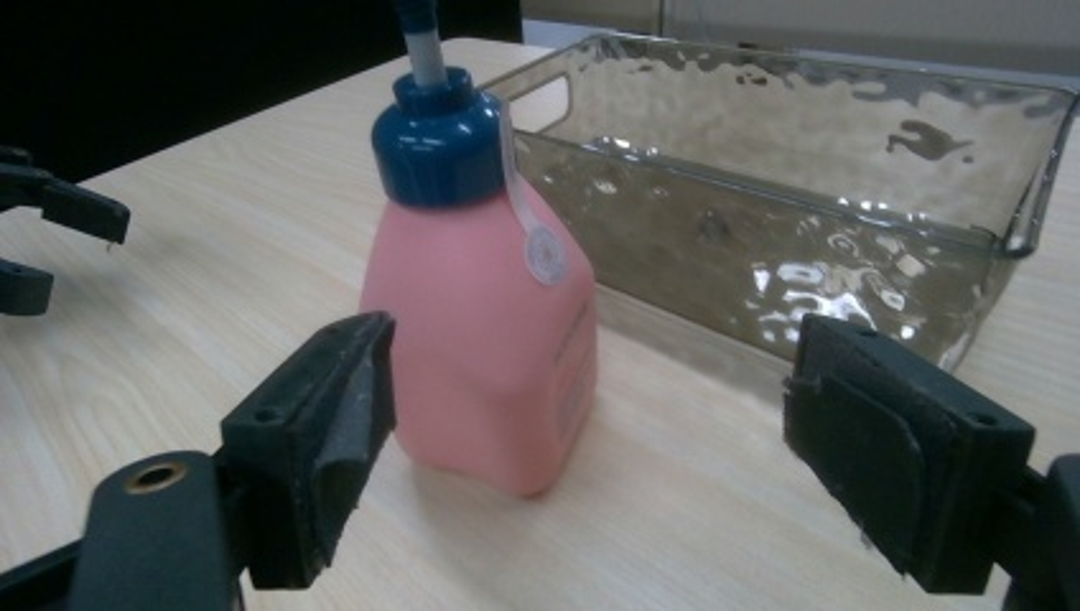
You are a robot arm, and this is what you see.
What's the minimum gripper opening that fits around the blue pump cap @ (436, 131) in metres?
0.032
